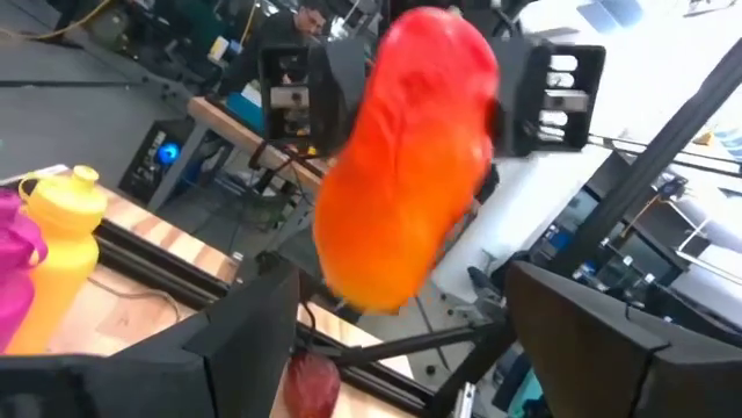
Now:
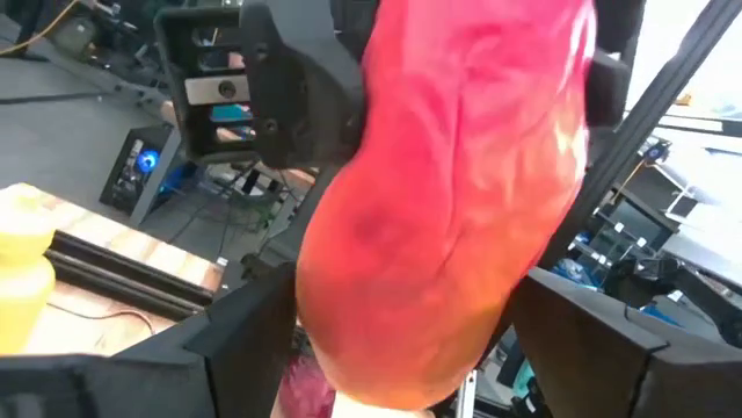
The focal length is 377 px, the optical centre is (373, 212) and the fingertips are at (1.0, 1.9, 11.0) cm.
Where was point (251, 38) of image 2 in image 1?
[313, 67]
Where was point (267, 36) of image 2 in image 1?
[323, 66]
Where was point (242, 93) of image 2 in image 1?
[305, 101]
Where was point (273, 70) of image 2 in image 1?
[324, 88]
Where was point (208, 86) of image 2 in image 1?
[285, 94]
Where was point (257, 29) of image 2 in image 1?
[318, 61]
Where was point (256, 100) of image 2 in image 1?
[314, 107]
